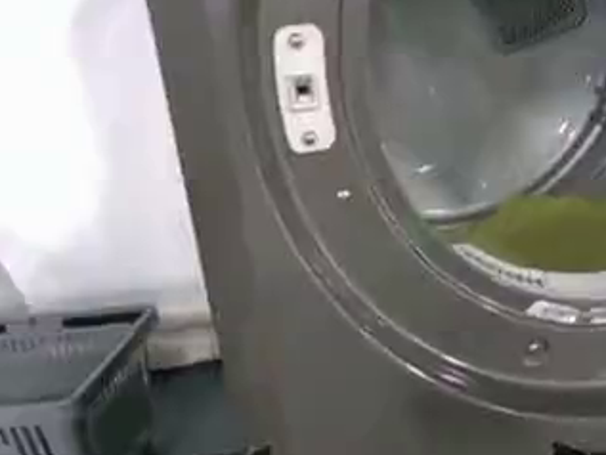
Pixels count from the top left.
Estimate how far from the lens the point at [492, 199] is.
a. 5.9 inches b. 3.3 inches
b.
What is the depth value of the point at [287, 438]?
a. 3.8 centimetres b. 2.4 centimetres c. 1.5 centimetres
a.
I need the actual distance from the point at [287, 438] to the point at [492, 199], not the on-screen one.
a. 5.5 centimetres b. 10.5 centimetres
a.
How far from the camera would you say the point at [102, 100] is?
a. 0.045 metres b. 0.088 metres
b.
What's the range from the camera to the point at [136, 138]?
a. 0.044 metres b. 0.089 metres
b.
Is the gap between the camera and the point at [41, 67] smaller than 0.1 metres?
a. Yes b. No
a.
